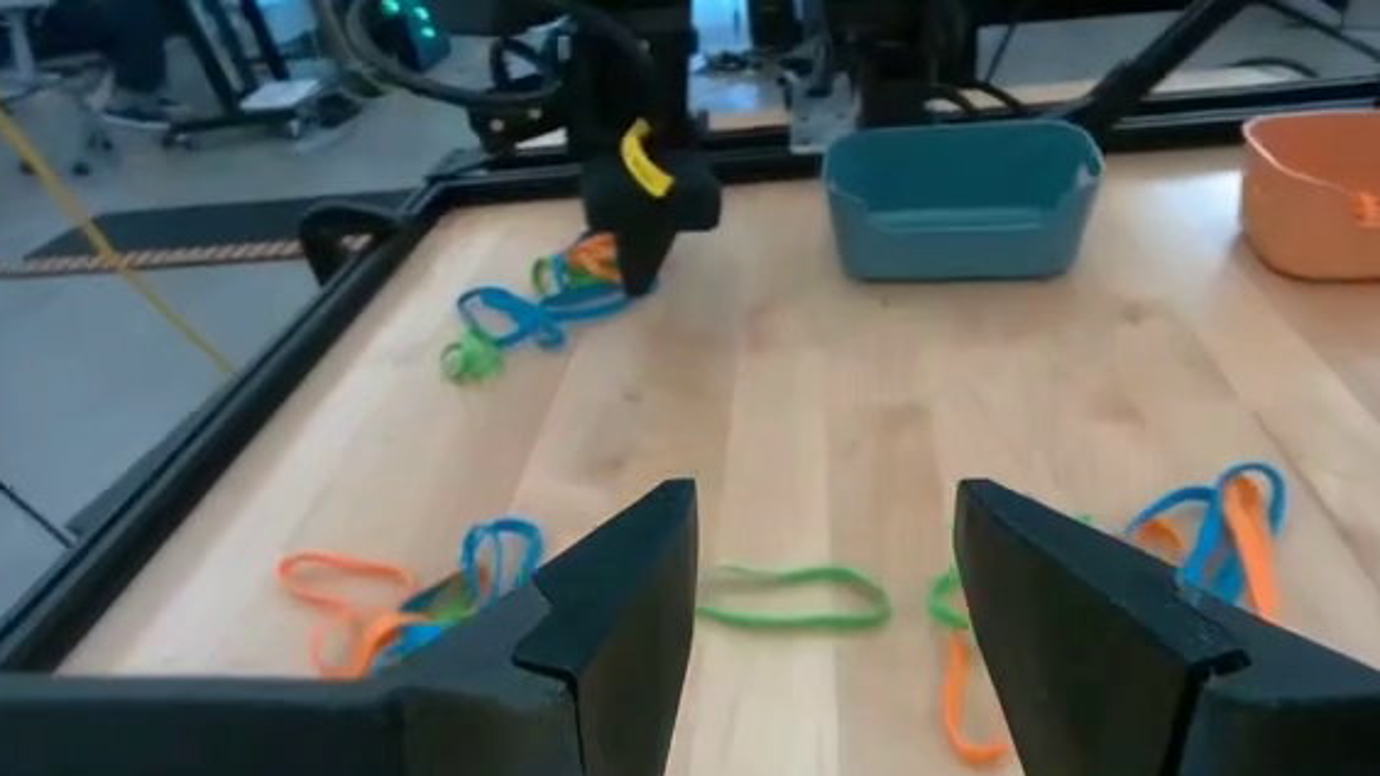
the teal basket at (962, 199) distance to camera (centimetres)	51
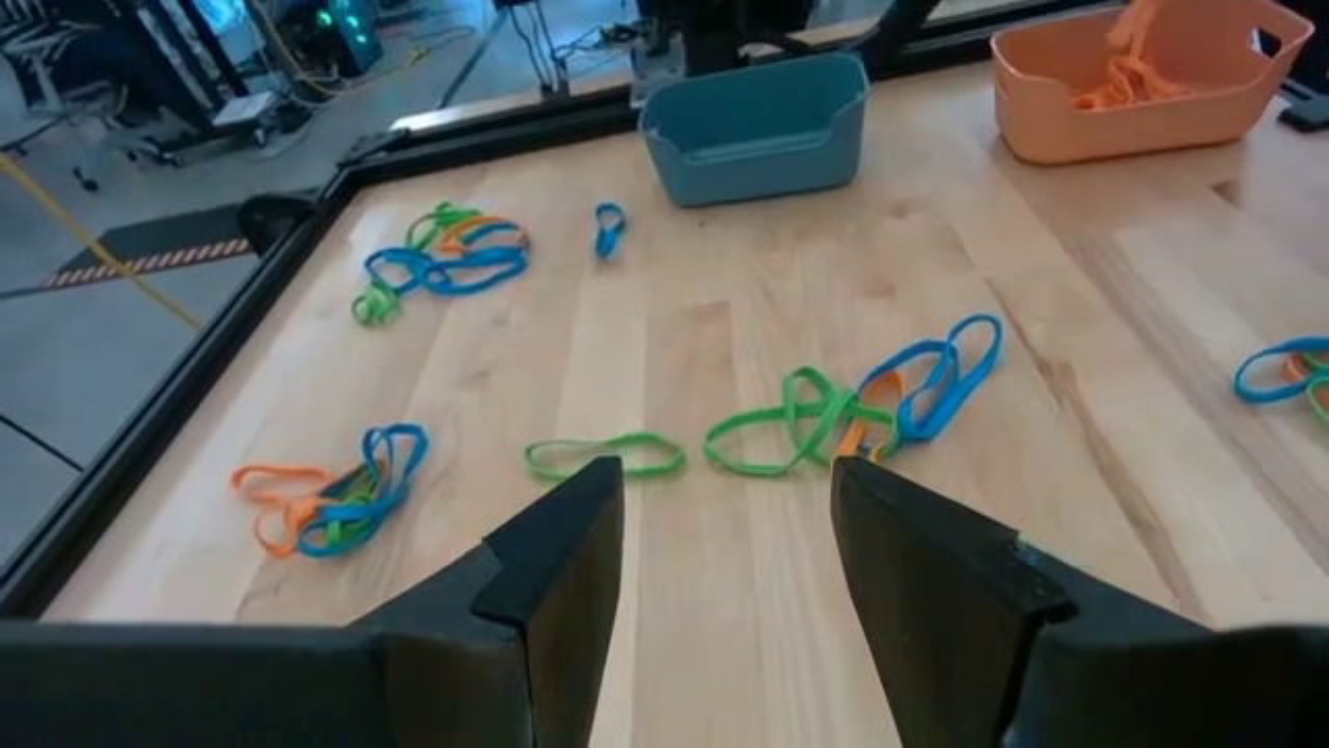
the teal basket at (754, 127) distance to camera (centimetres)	52
